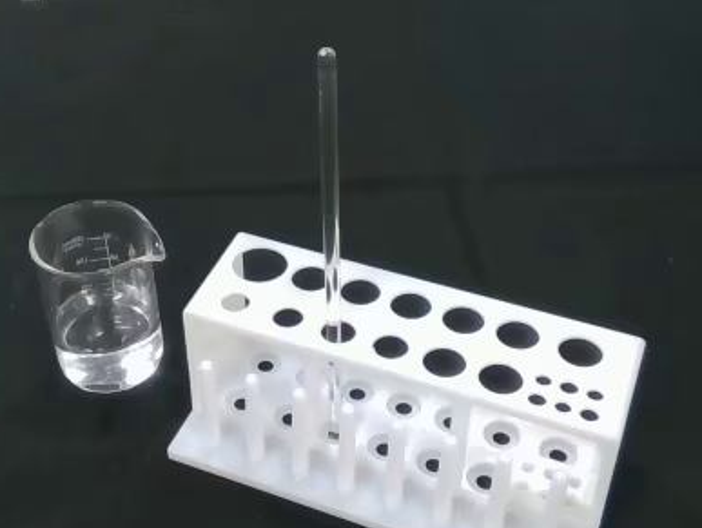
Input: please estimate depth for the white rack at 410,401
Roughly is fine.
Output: Maybe 567 mm.
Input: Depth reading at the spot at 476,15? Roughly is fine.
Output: The camera is 986 mm from the spot at 476,15.
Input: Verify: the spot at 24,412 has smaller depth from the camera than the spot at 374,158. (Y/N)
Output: Y.
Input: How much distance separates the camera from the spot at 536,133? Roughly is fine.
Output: The depth is 856 mm.
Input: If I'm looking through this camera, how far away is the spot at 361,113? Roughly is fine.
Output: Roughly 871 mm from the viewpoint.
